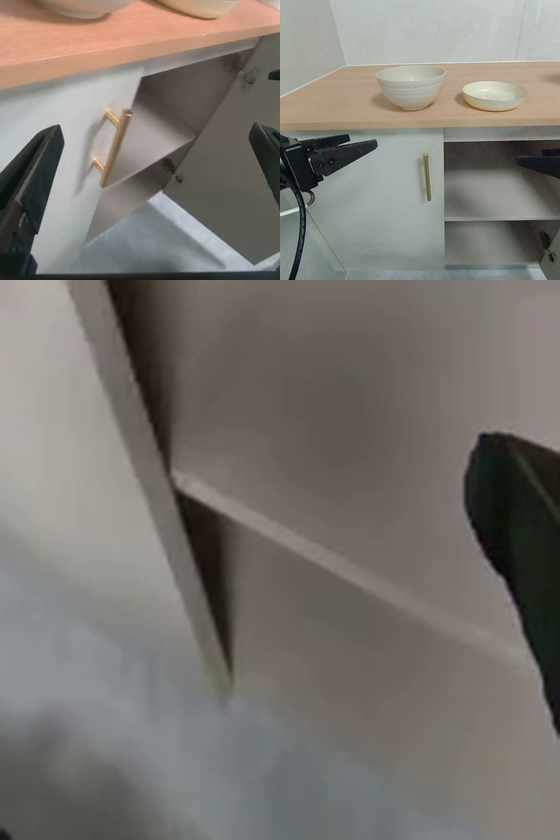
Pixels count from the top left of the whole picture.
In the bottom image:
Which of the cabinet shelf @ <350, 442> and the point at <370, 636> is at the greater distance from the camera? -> The farther one is the point at <370, 636>.
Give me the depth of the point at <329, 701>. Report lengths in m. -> Around 0.772 meters.
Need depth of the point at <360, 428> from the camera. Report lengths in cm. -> It's about 55.3 centimeters away.
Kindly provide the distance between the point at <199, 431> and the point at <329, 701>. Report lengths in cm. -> Best guess: 26.9 centimeters.
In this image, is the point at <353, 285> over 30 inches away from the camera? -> no
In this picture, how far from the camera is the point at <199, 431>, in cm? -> It's 56.3 centimeters away.
